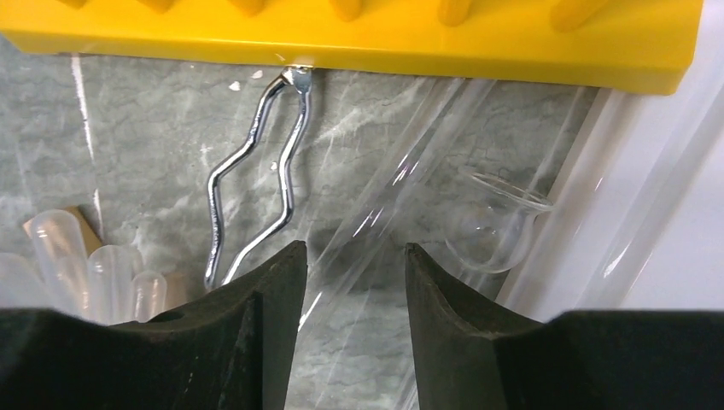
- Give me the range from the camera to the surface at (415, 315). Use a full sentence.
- Seen from the camera, the surface at (415, 315) lies at a depth of 10.5 cm.
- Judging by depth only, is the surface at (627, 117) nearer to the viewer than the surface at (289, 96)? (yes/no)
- yes
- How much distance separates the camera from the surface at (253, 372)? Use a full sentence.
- The surface at (253, 372) lies at roughly 7.9 cm from the camera.
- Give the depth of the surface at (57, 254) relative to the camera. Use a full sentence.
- In this image, the depth of the surface at (57, 254) is roughly 16.0 cm.
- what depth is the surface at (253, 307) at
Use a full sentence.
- The picture puts the surface at (253, 307) at a depth of 8.2 cm.
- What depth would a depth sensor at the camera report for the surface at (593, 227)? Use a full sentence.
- The surface at (593, 227) lies at roughly 13.1 cm from the camera.
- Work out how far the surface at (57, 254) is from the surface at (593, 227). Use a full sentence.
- The 3D distance between the surface at (57, 254) and the surface at (593, 227) comes to 21.8 cm.
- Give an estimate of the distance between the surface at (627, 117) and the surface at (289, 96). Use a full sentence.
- distance from the surface at (627, 117) to the surface at (289, 96) is roughly 12.1 cm
